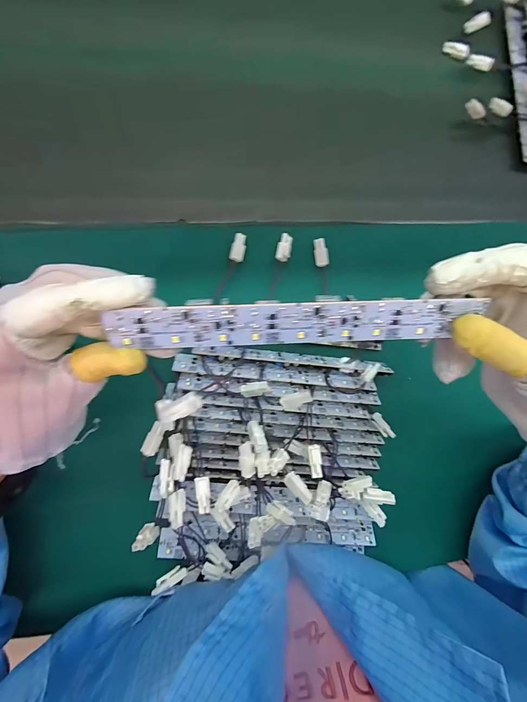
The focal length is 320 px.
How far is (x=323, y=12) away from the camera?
16.95 inches

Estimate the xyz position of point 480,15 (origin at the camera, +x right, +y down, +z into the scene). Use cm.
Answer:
(25.0, -38.7, 36.9)

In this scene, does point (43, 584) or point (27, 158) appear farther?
point (27, 158)

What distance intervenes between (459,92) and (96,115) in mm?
440

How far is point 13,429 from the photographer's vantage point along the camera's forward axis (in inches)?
6.43

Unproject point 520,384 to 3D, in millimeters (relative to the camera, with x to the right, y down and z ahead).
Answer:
(132, 17, 164)

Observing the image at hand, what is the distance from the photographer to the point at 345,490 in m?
0.240

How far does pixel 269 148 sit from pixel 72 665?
61.5 cm

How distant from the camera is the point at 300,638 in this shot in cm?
21.3

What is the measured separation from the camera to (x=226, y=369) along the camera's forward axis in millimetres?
299

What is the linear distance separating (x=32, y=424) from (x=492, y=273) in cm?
24.0

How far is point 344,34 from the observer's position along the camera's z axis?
16.92 inches

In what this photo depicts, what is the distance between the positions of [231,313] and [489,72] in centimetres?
46.2

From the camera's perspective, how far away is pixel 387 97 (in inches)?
16.71

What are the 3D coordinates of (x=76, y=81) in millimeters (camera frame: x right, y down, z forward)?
(-223, -321, 381)

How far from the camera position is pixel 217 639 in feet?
0.552

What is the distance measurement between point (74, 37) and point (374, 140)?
15.32 inches

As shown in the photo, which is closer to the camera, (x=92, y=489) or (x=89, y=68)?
(x=92, y=489)

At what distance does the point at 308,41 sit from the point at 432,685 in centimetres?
66.6

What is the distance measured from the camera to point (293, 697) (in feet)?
0.616

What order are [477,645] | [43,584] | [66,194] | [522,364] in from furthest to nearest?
[66,194] → [43,584] → [477,645] → [522,364]

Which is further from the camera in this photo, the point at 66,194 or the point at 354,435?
the point at 66,194

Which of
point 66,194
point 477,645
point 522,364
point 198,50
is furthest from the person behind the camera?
point 198,50
